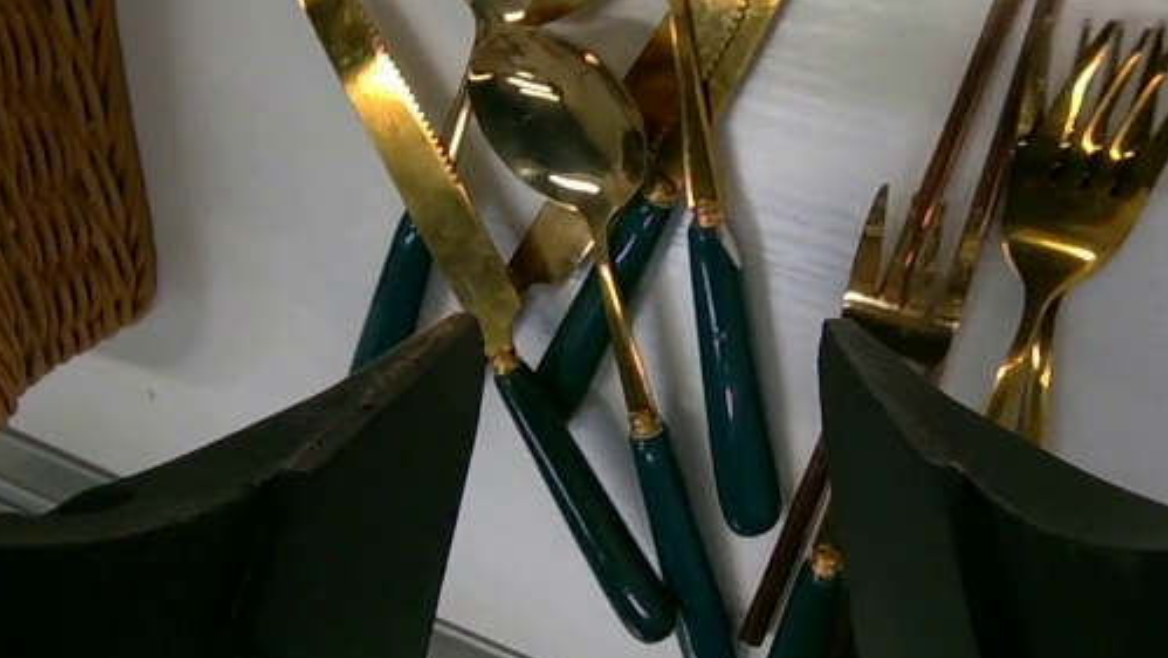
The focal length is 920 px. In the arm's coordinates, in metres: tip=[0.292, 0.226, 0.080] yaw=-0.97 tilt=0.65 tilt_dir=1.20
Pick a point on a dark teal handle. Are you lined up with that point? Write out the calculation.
Dark teal handle: pixel (633, 588)
Where the gripper would land if it went straight down: (773, 214)
Gap right in the image ≈ -0.028 m
Gap up in the image ≈ -0.102 m
Image right, in the arm's axes = (cos(yaw), sin(yaw)) = (cos(-0.97), sin(-0.97)) = (0.565, -0.825)
Image up, in the arm's axes = (-sin(yaw), cos(yaw)) = (0.825, 0.565)
Move = gap right × image right + gap up × image up = -0.028 × (0.565, -0.825) + (-0.102) × (0.825, 0.565) = (-0.100, -0.035) m
Target = tip + move = (0.292, 0.226) + (-0.100, -0.035) = (0.192, 0.191) m
Length of the move = √((-0.100)² + (-0.035)²) = 0.106 m
Lined up (within 0.02 m)? 0.106 ≥ 0.02, so no
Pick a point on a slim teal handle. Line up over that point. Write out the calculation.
Slim teal handle: pixel (705, 640)
Where the gripper would land if it went straight down: (773, 214)
Gap right in the image ≈ -0.011 m
Gap up in the image ≈ -0.121 m
Image right, in the arm's axes = (cos(yaw), sin(yaw)) = (cos(-0.97), sin(-0.97)) = (0.565, -0.825)
Image up, in the arm's axes = (-sin(yaw), cos(yaw)) = (0.825, 0.565)
Move = gap right × image right + gap up × image up = -0.011 × (0.565, -0.825) + (-0.121) × (0.825, 0.565) = (-0.106, -0.059) m
Target = tip + move = (0.292, 0.226) + (-0.106, -0.059) = (0.186, 0.167) m
Length of the move = √((-0.106)² + (-0.059)²) = 0.121 m
Already lined up (within 0.02 m)? 0.121 ≥ 0.02, so no
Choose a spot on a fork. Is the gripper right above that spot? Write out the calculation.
Fork: pixel (1080, 179)
Where the gripper would land if it went straight down: (773, 214)
Gap right in the image ≈ 0.061 m
Gap up in the image ≈ 0.016 m
Image right, in the arm's axes = (cos(yaw), sin(yaw)) = (cos(-0.97), sin(-0.97)) = (0.565, -0.825)
Image up, in the arm's axes = (-sin(yaw), cos(yaw)) = (0.825, 0.565)
Move = gap right × image right + gap up × image up = 0.061 × (0.565, -0.825) + 0.016 × (0.825, 0.565) = (0.048, -0.041) m
Target = tip + move = (0.292, 0.226) + (0.048, -0.041) = (0.340, 0.185) m
Length of the move = √(0.048² + (-0.041)²) = 0.063 m
Lined up (within 0.02 m)? 0.063 ≥ 0.02, so no
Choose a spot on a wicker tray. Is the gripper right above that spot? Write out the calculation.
Wicker tray: pixel (31, 200)
Where the gripper would land if it went straight down: (773, 214)
Gap right in the image ≈ -0.193 m
Gap up in the image ≈ -0.011 m
Image right, in the arm's axes = (cos(yaw), sin(yaw)) = (cos(-0.97), sin(-0.97)) = (0.565, -0.825)
Image up, in the arm's axes = (-sin(yaw), cos(yaw)) = (0.825, 0.565)
Move = gap right × image right + gap up × image up = -0.193 × (0.565, -0.825) + (-0.011) × (0.825, 0.565) = (-0.118, 0.153) m
Target = tip + move = (0.292, 0.226) + (-0.118, 0.153) = (0.174, 0.379) m
Length of the move = √((-0.118)² + 0.153²) = 0.193 m
Lined up (within 0.02 m)? 0.193 ≥ 0.02, so no
